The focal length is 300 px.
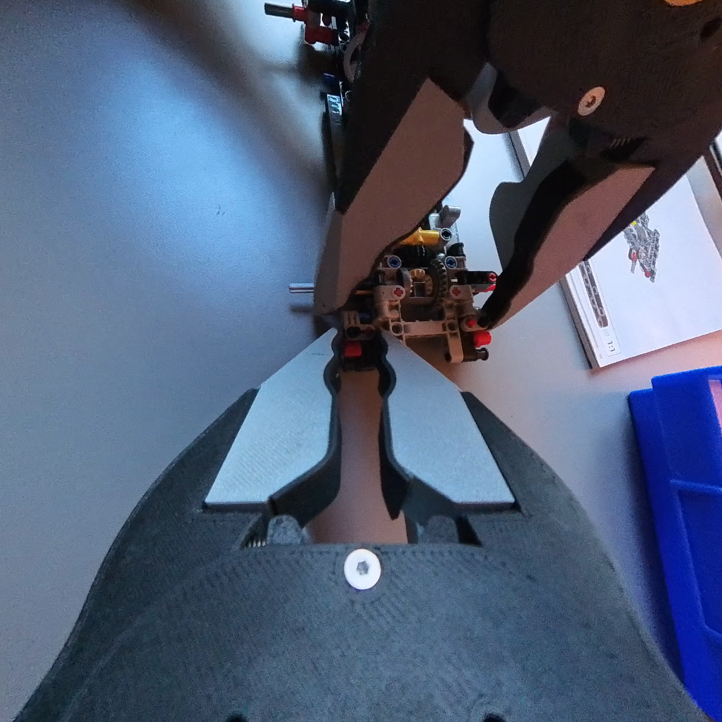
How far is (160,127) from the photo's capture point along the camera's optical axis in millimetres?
155

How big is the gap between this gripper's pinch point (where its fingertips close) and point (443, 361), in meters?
0.058

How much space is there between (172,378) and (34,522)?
0.227ft

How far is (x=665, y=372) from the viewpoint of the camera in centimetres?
23.4

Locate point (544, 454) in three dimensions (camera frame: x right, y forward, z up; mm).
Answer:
(114, 187, -58)

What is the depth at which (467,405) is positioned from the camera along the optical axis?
0.090m

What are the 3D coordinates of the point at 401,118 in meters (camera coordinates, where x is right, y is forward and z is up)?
(0.010, 0.078, 0.063)

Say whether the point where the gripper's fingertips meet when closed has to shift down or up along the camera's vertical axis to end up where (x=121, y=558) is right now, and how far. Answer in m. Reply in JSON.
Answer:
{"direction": "down", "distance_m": 0.050}

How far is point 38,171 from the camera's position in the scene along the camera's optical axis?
0.136 m

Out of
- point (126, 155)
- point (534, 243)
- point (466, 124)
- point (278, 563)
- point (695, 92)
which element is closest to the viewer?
point (278, 563)

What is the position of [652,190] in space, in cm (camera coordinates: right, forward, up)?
(10.1, 10.4, 5.9)

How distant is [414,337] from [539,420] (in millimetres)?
97

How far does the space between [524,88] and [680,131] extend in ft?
0.185

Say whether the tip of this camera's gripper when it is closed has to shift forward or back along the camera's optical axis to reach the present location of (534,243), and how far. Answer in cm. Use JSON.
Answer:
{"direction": "back", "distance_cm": 3.3}

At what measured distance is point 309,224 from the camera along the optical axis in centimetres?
17.0

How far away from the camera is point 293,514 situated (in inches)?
2.65

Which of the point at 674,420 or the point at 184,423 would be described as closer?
the point at 184,423

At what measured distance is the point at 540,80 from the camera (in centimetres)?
7.2

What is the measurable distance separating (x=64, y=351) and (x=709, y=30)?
22.3cm

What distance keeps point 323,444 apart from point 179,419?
0.092 meters

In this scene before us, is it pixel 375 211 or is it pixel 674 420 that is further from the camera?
pixel 674 420

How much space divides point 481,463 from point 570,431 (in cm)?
16.5

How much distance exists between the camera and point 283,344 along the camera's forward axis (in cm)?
15.4

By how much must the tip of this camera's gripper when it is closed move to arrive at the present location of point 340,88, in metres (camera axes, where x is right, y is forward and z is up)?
(-0.012, 0.031, 0.151)

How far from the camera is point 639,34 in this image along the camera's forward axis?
0.067 m

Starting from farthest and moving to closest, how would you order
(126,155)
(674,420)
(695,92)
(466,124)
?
1. (466,124)
2. (674,420)
3. (126,155)
4. (695,92)

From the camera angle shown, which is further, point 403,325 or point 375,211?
point 403,325
